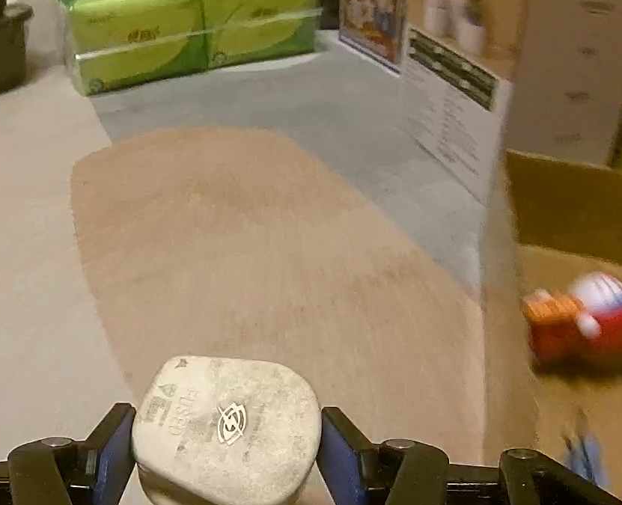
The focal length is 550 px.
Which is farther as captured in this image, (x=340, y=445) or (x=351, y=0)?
(x=351, y=0)

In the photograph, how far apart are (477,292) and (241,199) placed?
0.163 m

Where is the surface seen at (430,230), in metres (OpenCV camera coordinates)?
(0.076, -0.014, 0.351)

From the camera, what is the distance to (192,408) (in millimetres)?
126

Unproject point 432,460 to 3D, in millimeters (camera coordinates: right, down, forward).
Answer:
(22, 35, 91)

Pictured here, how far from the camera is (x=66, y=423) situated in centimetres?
22.6

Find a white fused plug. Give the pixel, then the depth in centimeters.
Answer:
(224, 432), 12.2 centimeters

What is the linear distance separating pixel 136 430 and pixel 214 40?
48.6cm

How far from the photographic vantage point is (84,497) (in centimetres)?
8.7

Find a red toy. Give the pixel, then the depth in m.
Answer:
[581,320], 0.237 m

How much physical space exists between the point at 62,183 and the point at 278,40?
29.3 centimetres

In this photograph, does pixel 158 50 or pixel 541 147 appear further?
pixel 158 50

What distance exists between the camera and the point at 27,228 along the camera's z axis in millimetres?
335

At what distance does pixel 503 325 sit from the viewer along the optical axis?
240 mm

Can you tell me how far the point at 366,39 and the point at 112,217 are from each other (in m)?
0.372

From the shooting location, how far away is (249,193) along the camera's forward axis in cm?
37.3

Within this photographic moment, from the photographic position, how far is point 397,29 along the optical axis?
1.744 ft

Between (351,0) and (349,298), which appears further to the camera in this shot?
(351,0)

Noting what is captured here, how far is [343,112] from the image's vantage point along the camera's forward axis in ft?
1.563
